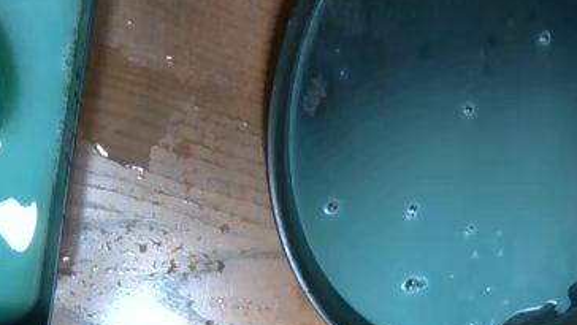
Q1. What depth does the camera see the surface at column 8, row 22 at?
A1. That's 23.4 centimeters.

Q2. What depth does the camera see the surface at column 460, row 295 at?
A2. That's 33.2 centimeters.

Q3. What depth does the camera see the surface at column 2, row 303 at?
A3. That's 26.2 centimeters.

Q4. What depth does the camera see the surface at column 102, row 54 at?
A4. That's 24.7 centimeters.

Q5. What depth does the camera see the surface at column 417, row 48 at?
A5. That's 27.9 centimeters.

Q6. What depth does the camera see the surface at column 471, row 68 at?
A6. That's 29.1 centimeters.

